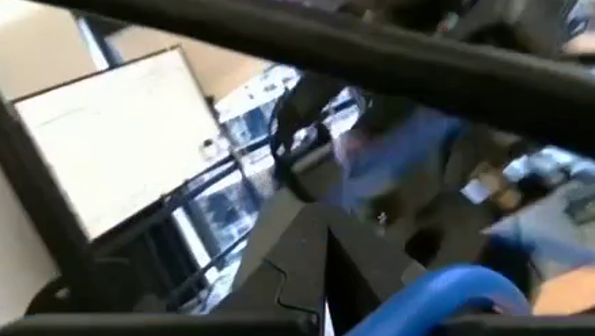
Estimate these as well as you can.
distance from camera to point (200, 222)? The depth of point (200, 222) is 332.2 cm.
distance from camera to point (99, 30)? The depth of point (99, 30) is 335.7 cm.
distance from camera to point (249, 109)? The depth of point (249, 109) is 346.1 cm.
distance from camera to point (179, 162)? The depth of point (179, 162) is 319.1 cm.
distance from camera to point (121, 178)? The depth of point (121, 178) is 282.0 cm.
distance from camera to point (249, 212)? The depth of point (249, 212) is 360.3 cm.
